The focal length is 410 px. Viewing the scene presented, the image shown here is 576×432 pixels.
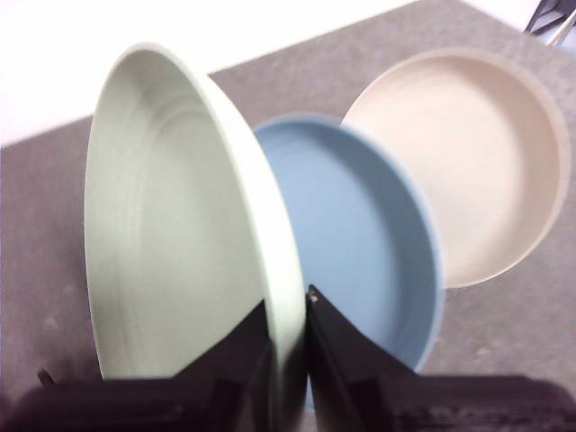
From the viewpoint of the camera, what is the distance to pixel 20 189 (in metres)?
0.419

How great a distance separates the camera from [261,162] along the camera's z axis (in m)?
0.109

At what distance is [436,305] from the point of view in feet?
0.730

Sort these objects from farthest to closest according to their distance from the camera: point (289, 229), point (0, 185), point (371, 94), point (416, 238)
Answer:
point (0, 185), point (371, 94), point (416, 238), point (289, 229)

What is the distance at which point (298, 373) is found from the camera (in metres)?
0.101

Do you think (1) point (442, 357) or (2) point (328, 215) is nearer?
(2) point (328, 215)

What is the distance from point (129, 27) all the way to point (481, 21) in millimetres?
640

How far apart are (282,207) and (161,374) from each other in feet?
0.454

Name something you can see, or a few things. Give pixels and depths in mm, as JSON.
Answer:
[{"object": "blue plate", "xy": [368, 243], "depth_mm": 261}]

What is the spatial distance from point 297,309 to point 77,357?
29.3 cm

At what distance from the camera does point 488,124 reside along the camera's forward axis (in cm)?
34.7

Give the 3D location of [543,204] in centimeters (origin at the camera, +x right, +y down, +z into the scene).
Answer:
(19.2, -0.9, 31.8)

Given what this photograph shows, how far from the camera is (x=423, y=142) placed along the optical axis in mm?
374

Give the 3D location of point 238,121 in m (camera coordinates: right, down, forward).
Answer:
(-0.015, -0.026, 0.112)

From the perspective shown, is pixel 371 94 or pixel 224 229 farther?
pixel 371 94

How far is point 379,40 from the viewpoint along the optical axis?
68.0cm

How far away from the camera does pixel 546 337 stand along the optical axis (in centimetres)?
38.2

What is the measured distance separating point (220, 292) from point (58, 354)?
231 mm
